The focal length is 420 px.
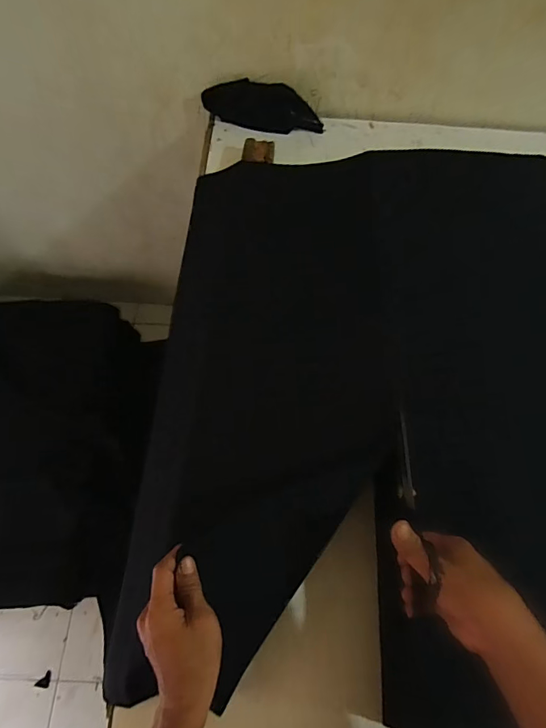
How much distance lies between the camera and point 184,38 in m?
0.916

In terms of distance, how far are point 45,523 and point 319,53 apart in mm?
1441

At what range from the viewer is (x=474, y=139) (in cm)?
104.5

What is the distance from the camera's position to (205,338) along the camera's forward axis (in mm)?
656

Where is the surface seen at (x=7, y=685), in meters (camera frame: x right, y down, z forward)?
(-0.756, 0.915, 1.157)

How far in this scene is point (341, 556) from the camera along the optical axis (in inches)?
22.60

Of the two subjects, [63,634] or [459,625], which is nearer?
[459,625]

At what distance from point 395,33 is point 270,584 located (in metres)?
1.076

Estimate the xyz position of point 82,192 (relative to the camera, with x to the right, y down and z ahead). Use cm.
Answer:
(-60.1, -53.8, 132.7)

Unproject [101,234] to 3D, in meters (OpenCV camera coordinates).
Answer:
(-0.601, -0.450, 1.474)

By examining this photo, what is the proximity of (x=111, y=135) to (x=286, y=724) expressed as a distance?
1.266 m

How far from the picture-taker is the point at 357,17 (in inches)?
34.54

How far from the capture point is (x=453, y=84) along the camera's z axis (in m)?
0.965

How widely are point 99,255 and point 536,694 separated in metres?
1.625

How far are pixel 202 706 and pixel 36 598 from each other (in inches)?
43.73

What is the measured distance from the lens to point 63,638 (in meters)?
1.201

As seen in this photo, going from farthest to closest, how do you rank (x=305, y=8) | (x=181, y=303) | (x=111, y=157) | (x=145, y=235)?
(x=145, y=235) > (x=111, y=157) > (x=305, y=8) > (x=181, y=303)

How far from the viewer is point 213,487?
539 mm

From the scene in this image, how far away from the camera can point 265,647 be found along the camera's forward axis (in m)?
0.522

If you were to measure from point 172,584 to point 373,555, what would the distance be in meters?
0.287

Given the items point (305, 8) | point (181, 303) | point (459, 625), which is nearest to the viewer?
point (459, 625)

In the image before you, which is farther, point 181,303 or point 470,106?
point 470,106
